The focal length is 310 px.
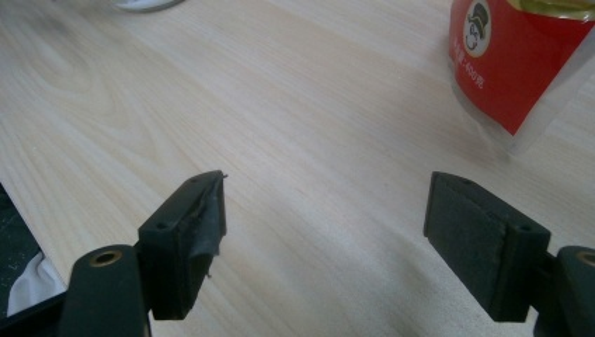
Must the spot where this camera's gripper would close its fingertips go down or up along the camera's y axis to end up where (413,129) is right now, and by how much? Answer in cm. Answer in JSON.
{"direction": "up", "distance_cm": 2.5}

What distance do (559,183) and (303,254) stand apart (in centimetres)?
11.2

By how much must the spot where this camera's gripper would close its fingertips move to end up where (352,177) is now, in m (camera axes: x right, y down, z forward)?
(0.017, -0.002, 0.027)

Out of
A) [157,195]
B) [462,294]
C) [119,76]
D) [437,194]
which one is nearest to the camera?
[437,194]

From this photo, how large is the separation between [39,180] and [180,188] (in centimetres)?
12.3

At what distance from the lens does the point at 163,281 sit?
6.4 cm

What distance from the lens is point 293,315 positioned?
4.44 inches

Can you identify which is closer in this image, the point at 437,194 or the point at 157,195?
the point at 437,194

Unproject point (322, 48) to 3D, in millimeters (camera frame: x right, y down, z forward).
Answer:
(15, -72, 183)

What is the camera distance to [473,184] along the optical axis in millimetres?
84

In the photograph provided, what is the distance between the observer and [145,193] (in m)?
0.144

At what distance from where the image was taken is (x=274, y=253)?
125 mm

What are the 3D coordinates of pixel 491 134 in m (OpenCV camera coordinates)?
(0.091, -0.016, 0.142)

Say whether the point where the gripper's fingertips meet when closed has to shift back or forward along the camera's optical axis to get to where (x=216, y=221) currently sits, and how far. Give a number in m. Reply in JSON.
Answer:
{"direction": "back", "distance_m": 0.024}

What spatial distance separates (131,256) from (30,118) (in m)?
0.173

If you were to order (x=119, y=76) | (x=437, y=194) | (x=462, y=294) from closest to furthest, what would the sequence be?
(x=437, y=194) < (x=462, y=294) < (x=119, y=76)

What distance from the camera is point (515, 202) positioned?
0.414ft

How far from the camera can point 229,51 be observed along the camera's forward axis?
0.190 metres

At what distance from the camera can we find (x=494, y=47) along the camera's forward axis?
0.117 meters

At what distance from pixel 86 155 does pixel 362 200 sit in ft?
0.470

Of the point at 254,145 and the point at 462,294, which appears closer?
the point at 462,294

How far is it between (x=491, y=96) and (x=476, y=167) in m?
0.031

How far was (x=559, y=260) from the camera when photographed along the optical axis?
0.200 feet

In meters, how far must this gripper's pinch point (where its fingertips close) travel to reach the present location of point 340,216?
0.025

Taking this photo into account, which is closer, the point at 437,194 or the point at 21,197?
the point at 437,194

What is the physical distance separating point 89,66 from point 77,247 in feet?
0.410

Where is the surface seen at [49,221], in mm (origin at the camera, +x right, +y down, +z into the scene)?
(-115, 25, 141)
